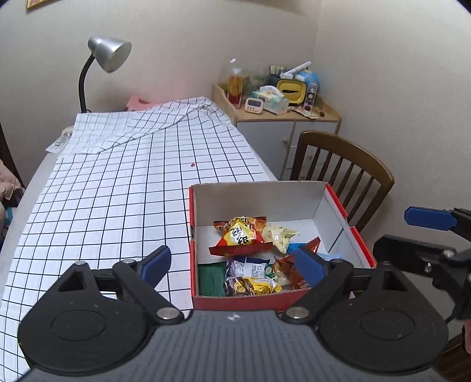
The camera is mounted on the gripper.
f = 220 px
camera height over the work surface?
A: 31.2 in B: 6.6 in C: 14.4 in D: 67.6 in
C
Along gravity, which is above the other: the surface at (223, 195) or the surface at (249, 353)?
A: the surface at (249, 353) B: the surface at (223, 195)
A
